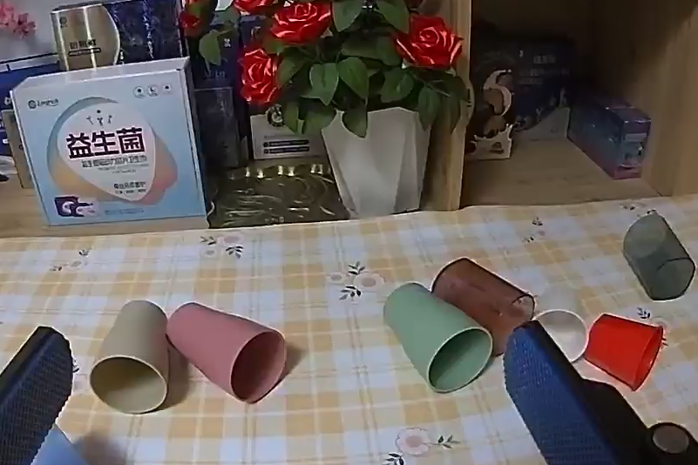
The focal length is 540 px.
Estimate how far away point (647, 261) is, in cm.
52.5
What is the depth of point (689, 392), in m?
0.384
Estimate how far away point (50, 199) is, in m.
0.805
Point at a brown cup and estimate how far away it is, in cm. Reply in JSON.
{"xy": [464, 285], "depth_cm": 50.2}
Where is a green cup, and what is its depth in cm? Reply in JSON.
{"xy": [441, 340], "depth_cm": 42.9}
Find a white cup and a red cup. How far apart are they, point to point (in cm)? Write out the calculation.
White cup: at (557, 308), depth ≈ 45.1 cm
Red cup: at (213, 332), depth ≈ 46.5 cm
Offset in the image plane ≈ 32.3 cm
Depth offset = 46.5 − 45.1 = 1.4 cm
Distance = √(offset in the image plane² + depth offset²) = √(32.3² + 1.4²) = 32.3 cm
